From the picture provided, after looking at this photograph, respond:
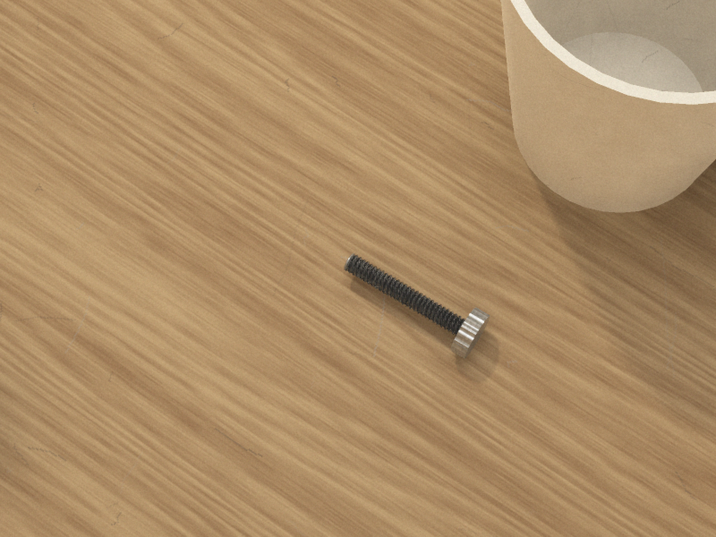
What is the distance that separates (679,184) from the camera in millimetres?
428

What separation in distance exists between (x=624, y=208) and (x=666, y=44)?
57 mm

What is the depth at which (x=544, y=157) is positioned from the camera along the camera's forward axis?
0.427 meters

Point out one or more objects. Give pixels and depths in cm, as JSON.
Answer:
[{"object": "bolt", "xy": [422, 305], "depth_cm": 42.6}]

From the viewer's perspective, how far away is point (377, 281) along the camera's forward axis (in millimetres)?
429

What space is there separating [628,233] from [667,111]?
3.62 inches

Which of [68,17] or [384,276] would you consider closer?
[384,276]

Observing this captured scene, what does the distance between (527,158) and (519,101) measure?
36mm

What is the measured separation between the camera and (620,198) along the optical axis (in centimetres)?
43.1

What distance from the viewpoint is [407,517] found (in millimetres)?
414

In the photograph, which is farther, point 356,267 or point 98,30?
point 98,30

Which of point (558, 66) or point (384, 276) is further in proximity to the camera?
point (384, 276)

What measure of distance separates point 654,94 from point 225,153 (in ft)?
0.494

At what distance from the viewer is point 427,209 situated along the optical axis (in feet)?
1.465

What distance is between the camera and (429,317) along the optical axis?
427mm

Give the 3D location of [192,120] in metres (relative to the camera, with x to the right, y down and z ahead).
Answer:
(-0.051, -0.046, 0.457)

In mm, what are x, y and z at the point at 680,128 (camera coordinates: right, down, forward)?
(80, -35, 368)

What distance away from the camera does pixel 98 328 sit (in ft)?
1.422
